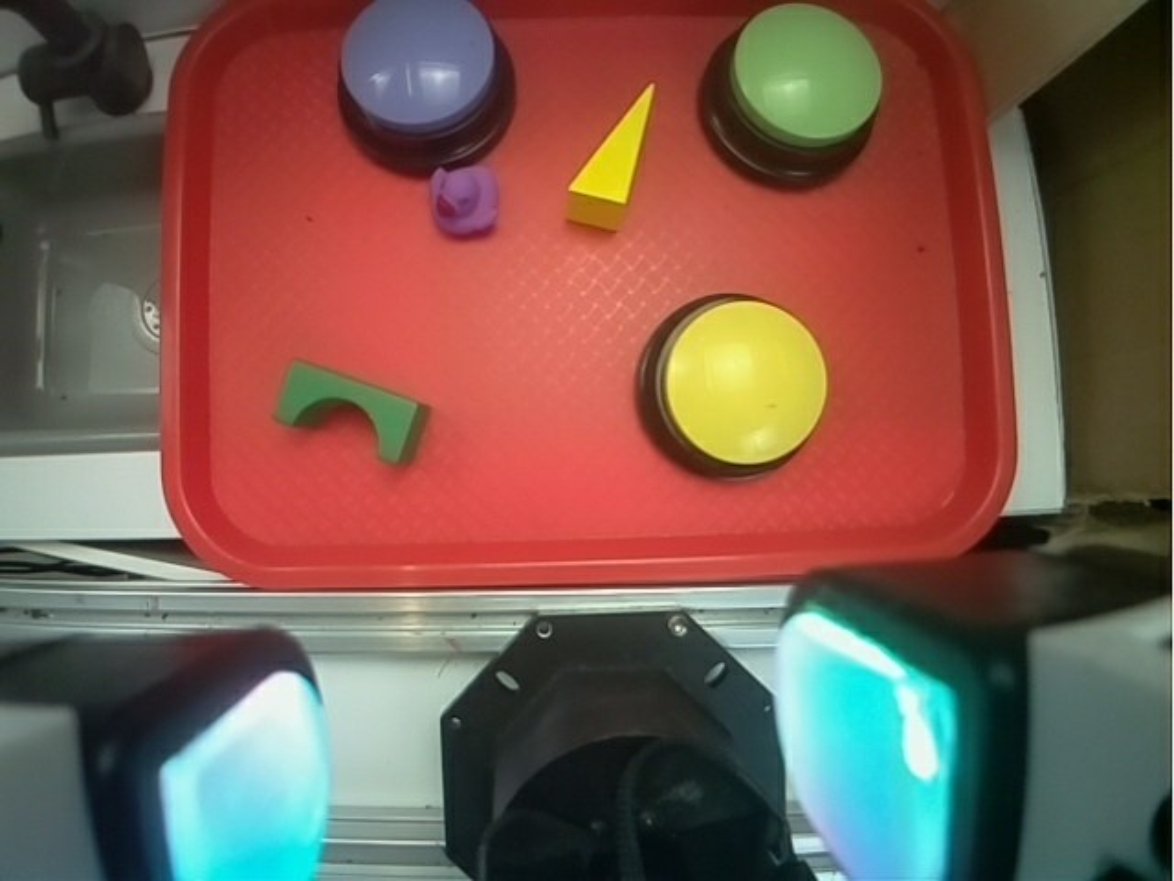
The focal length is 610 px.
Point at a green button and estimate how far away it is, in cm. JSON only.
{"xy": [800, 83], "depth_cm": 26.0}
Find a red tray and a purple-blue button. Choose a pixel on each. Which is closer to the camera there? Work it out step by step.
Red tray: pixel (551, 496), depth ≈ 28.7 cm
Purple-blue button: pixel (422, 76), depth ≈ 25.9 cm
Comparison: 25.9 < 28.7
Answer: purple-blue button
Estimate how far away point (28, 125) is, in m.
0.302
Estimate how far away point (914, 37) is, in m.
0.291
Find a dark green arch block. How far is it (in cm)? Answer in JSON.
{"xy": [360, 393], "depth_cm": 26.1}
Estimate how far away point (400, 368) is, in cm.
28.9
